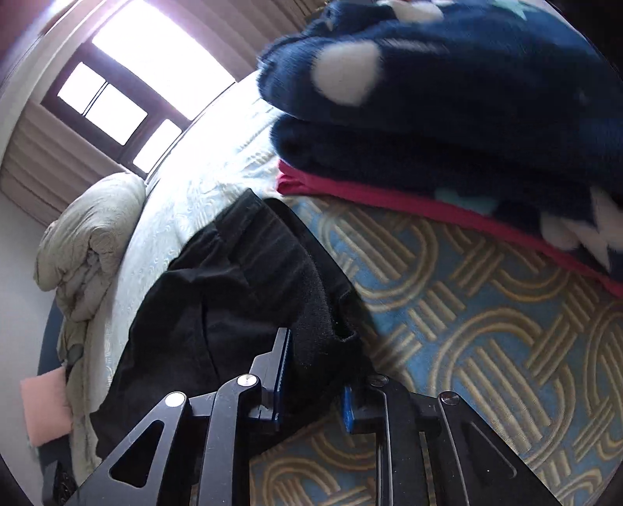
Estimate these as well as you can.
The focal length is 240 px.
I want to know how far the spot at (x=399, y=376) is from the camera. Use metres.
0.094 meters
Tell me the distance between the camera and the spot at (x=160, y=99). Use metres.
1.406 meters
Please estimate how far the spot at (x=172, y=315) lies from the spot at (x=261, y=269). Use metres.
0.109 meters
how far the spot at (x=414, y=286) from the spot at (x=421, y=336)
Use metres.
0.025 meters
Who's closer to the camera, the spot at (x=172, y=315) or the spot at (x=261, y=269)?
The spot at (x=261, y=269)
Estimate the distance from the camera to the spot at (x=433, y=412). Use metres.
0.060 meters
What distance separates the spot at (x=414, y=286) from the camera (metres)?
0.108 meters
